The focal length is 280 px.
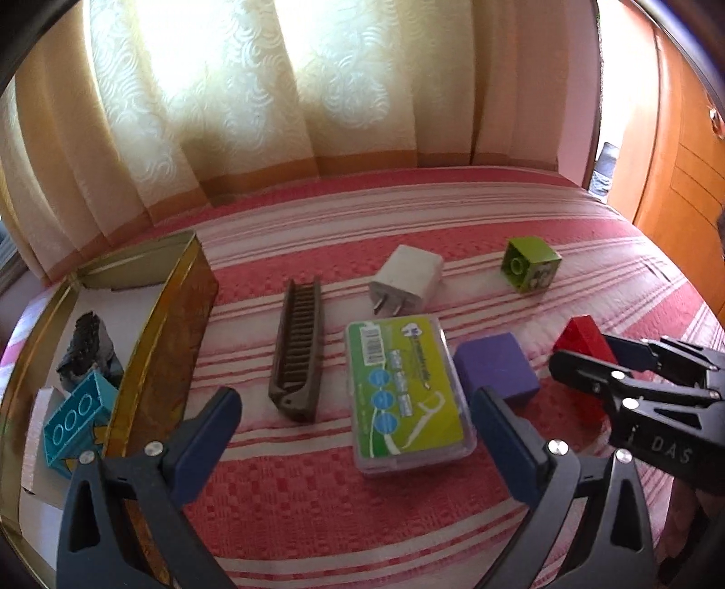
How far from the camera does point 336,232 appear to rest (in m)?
0.257

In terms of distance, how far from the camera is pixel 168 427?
11.5 cm

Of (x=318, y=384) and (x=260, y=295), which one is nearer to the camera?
(x=318, y=384)

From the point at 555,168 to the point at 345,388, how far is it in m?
0.641

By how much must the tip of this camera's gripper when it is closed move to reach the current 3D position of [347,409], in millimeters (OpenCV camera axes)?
(-3, 17, 6)

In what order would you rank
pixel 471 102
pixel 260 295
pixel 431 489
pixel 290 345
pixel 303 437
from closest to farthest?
1. pixel 431 489
2. pixel 303 437
3. pixel 290 345
4. pixel 260 295
5. pixel 471 102

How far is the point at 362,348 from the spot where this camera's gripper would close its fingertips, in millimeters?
17

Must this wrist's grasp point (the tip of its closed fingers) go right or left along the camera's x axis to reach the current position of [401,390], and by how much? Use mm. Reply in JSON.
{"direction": "right", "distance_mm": 21}

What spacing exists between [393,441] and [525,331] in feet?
0.405

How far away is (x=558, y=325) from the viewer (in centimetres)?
16.2

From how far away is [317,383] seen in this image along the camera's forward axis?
0.142 metres

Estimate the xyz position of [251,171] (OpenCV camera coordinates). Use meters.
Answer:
(-0.139, -0.187, 0.321)

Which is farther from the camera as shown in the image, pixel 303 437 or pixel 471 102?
pixel 471 102

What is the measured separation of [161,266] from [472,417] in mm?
258

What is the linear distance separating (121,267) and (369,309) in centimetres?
24.1

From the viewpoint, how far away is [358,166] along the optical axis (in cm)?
36.2

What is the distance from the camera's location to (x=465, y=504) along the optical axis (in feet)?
0.316

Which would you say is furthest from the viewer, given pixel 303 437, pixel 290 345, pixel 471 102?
pixel 471 102

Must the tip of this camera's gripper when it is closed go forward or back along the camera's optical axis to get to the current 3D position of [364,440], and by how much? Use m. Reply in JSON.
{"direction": "back", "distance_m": 0.028}

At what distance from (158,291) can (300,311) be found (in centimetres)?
15.1

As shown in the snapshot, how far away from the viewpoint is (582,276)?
19.9cm

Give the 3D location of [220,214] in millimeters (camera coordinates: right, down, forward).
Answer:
(-175, -125, 318)

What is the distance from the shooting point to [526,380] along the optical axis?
118mm

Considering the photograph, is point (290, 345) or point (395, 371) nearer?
point (395, 371)

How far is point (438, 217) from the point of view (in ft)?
0.887

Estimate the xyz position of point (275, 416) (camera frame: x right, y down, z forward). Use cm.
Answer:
(-4.2, 5.6, 13.5)

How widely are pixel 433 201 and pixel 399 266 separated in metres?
0.162
